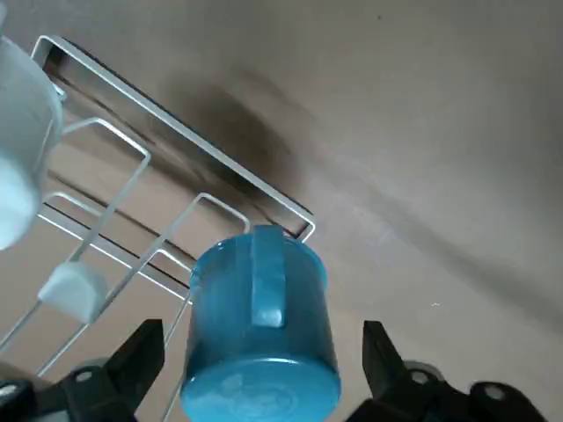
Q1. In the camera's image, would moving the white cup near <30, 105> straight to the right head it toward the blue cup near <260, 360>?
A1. yes

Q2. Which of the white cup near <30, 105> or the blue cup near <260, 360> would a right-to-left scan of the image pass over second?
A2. the white cup

